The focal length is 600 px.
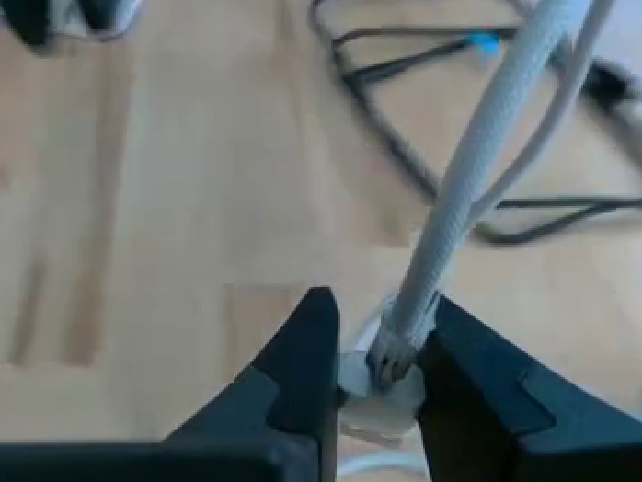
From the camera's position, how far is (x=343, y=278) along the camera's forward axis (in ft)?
0.826

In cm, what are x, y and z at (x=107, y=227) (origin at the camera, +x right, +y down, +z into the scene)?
(-8.7, -0.6, 24.4)

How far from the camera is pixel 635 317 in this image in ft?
0.891

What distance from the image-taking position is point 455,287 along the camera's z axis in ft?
0.856

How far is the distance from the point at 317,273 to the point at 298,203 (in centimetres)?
3.8

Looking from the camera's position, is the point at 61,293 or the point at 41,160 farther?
the point at 41,160

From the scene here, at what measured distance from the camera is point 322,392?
68 millimetres

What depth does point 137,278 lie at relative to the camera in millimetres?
233

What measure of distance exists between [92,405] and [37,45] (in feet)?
0.481

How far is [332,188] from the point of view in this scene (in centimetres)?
28.1

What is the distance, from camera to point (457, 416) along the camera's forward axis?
7.7 cm

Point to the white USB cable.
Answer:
[506,142]

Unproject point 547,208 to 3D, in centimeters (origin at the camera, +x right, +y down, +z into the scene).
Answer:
(11.5, -1.7, 30.2)

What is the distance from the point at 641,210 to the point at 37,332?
11.58 inches

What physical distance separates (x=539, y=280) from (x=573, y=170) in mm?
87

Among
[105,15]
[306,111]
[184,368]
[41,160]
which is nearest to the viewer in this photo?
[105,15]

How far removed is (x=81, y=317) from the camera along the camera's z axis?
0.219 metres

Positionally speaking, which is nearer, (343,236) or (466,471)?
(466,471)
